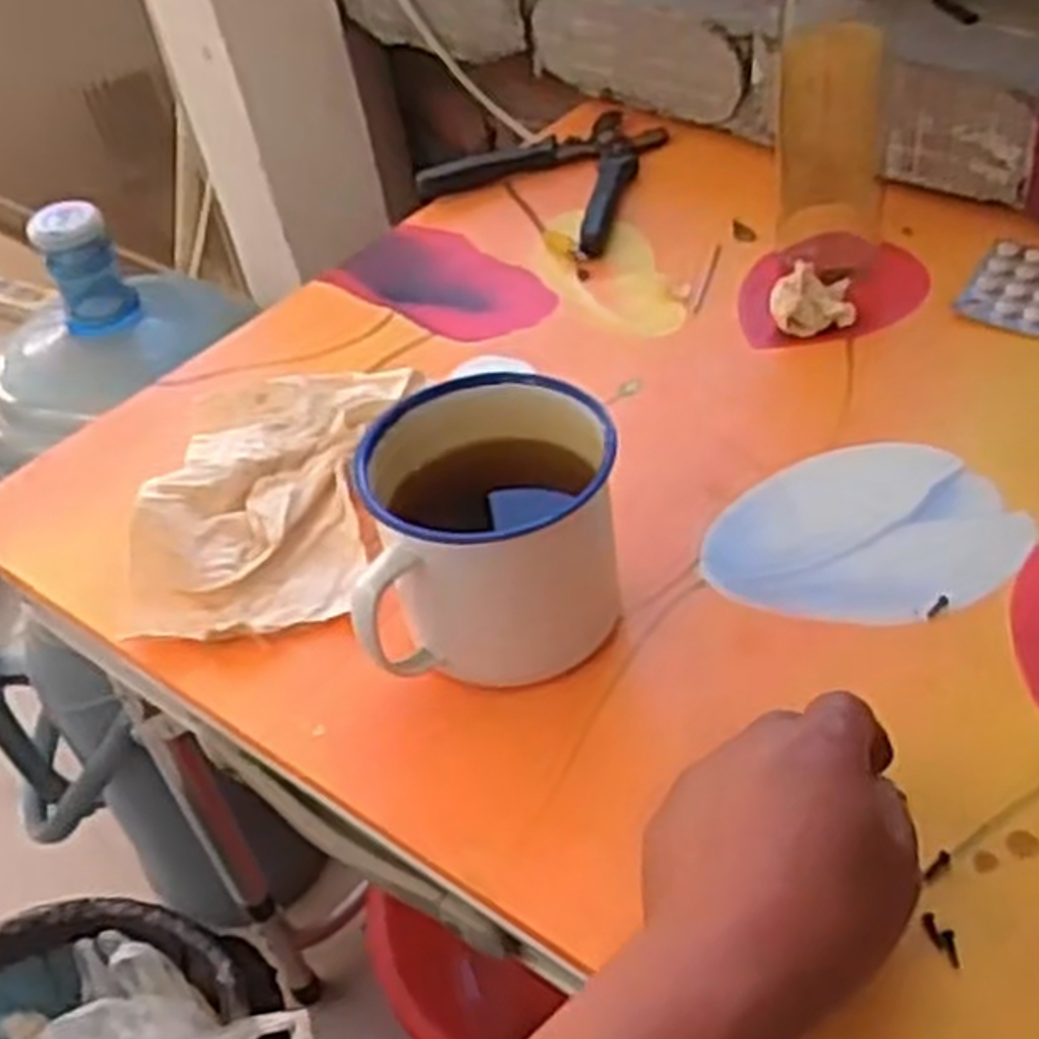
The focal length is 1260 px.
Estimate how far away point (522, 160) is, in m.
0.87
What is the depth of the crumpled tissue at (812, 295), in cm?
73.2
